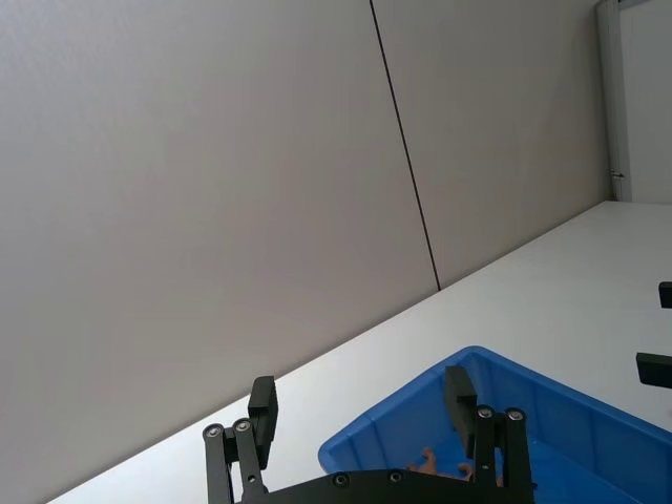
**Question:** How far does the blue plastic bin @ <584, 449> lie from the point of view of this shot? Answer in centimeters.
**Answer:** 30.3 cm.

